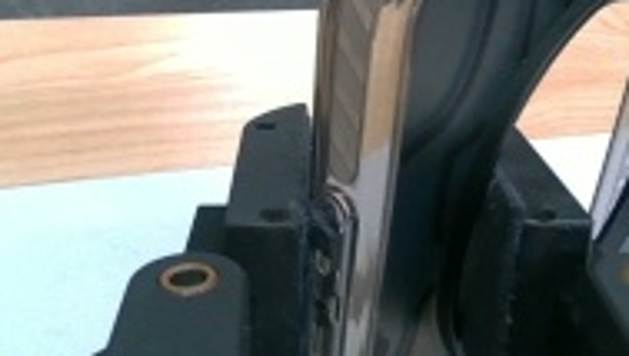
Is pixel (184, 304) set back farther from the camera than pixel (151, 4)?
Nope.

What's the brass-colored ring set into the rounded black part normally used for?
Lining a hole for a screw or pin

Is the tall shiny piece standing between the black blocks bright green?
No, it's a reflective metallic piece with silvery and brownish tones.

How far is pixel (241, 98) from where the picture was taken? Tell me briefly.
Approximately 31.0 cm.

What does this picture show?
A close-up of a tall, shiny metallic-edged object standing upright between black blocks, with a light surface and wood-grain panel behind.

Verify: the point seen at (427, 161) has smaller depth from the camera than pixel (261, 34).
Yep.

